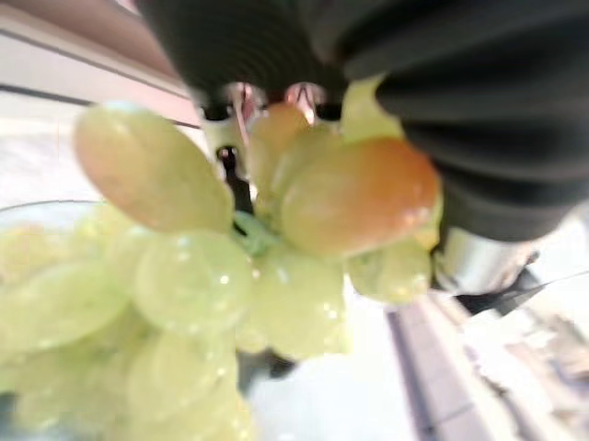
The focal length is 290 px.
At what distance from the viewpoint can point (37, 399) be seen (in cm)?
8.4

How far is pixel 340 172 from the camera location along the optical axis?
7.6 centimetres

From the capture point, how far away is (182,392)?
82 mm

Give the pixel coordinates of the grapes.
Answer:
[202, 276]

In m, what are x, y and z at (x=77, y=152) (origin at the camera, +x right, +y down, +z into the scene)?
(-0.049, -0.019, 0.063)

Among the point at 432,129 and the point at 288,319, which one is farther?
the point at 288,319

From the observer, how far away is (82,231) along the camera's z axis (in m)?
0.080

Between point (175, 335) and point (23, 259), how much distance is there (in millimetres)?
42

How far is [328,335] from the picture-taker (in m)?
0.090

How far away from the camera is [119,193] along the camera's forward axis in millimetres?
69

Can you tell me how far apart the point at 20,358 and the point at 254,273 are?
0.235 feet

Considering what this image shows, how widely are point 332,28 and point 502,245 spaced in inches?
2.28

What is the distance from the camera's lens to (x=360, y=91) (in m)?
0.076

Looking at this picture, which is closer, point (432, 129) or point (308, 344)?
point (432, 129)

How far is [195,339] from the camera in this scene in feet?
0.254

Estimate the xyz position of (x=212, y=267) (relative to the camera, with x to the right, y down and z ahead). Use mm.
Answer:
(-21, 7, 69)

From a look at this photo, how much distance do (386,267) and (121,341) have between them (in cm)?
8.4
